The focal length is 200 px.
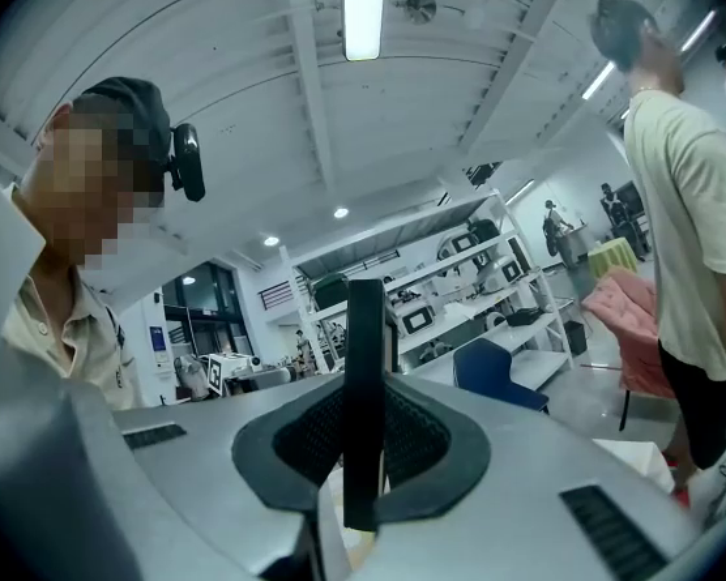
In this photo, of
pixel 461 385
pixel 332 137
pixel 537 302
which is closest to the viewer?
pixel 461 385

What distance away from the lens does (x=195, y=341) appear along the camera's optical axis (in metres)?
3.955

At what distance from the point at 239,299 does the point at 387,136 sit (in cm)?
727.3

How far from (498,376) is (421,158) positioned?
2.530 metres

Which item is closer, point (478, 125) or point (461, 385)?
point (461, 385)

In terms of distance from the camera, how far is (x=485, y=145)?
2238 millimetres

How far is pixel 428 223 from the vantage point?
5.637ft

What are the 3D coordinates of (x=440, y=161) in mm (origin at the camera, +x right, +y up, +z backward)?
(1020, 1690, -2182)

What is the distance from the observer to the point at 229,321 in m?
5.789

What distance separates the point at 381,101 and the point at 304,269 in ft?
5.470

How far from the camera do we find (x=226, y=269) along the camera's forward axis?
21.785ft

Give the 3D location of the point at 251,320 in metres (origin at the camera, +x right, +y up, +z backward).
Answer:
(-4.102, -1.141, -6.735)

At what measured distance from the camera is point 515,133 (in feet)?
7.047

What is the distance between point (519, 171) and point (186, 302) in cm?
908.7

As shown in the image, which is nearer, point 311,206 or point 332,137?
point 332,137

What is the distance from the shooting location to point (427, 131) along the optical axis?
1.830 meters

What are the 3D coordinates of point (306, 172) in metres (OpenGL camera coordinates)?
(-0.620, 1.259, -1.879)

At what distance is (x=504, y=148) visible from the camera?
2309 mm

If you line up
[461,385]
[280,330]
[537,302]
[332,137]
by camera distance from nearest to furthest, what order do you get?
[461,385], [332,137], [537,302], [280,330]

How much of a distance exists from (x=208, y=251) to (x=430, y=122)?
9.781 feet

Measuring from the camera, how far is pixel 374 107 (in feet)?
4.493

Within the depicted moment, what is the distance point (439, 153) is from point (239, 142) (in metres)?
2.346
